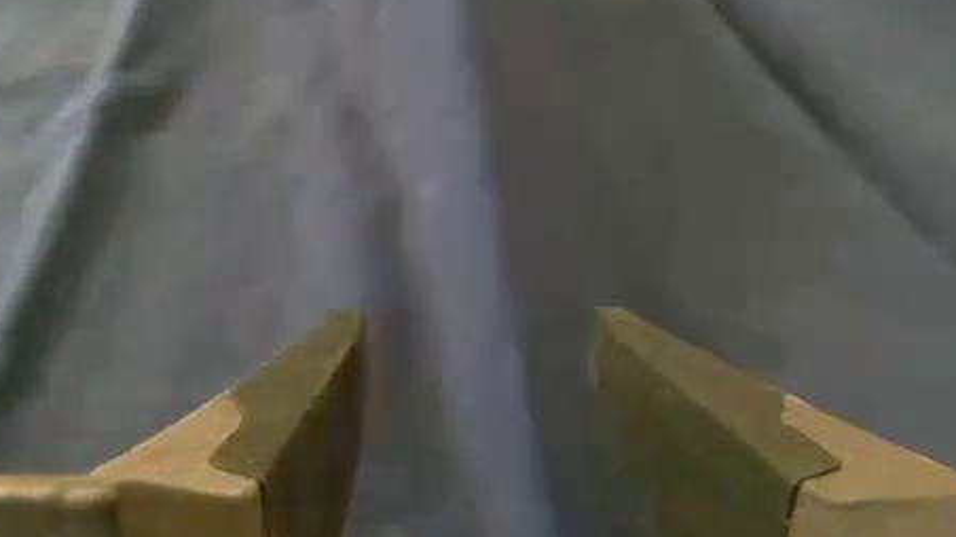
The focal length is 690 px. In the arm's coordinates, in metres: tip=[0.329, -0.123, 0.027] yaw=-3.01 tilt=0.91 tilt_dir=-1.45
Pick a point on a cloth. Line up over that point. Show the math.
Cloth: pixel (451, 153)
Going straight down, the gripper lands at: (460, 407)
Error right in the image ~ 0.000 m
Error up in the image ~ 0.062 m
Image right, in the arm's axes = (cos(yaw), sin(yaw)) = (cos(-3.01), sin(-3.01)) = (-0.991, -0.131)
Image up, in the arm's axes = (-sin(yaw), cos(yaw)) = (0.131, -0.991)
Move = error right * image right + error up * image up = 0.000 * (-0.991, -0.131) + 0.062 * (0.131, -0.991) = (0.008, -0.061) m
Goal = tip + move = (0.329, -0.123) + (0.008, -0.061) = (0.337, -0.184) m
Distance to move = sqrt(0.008**2 + (-0.061)**2) = 0.062 m
Lined up before moving (within 0.02 m)? 0.062 >= 0.02, so no
